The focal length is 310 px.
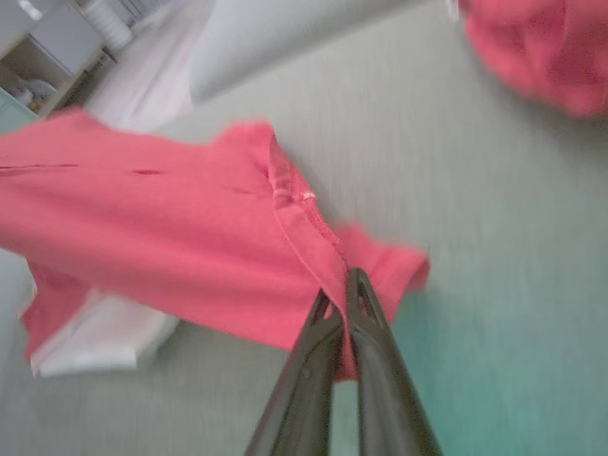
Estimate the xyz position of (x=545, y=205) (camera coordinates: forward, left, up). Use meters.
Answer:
(0.134, -0.113, 0.011)

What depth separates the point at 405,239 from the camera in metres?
0.158

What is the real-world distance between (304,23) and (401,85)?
1.146 ft

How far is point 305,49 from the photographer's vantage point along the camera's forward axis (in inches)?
20.08

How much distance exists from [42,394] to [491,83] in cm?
38.0

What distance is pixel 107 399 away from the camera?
20.2cm

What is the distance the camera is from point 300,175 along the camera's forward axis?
0.657 ft

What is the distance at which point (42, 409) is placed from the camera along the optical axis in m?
0.229

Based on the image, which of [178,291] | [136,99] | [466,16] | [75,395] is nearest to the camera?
[178,291]

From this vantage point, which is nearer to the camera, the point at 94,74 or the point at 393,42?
the point at 393,42

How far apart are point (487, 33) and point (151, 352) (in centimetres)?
27.8

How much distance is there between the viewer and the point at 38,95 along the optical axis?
7.491 feet

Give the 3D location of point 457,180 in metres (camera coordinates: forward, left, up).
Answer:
(0.161, -0.082, 0.026)

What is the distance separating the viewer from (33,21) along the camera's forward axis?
2476 mm

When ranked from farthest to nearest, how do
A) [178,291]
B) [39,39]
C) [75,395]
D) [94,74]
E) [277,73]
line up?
[94,74] → [39,39] → [277,73] → [75,395] → [178,291]

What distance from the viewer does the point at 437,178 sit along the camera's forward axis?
168mm

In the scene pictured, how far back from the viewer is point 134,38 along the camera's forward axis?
2.954 m

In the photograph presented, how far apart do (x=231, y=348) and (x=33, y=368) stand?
0.194 m

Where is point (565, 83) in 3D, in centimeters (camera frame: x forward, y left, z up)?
(13.0, -11.8, 6.6)

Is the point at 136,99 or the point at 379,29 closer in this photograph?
the point at 379,29

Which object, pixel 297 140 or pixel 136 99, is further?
pixel 136 99

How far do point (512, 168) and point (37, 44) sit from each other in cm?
294.0

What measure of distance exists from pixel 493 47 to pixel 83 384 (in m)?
0.335
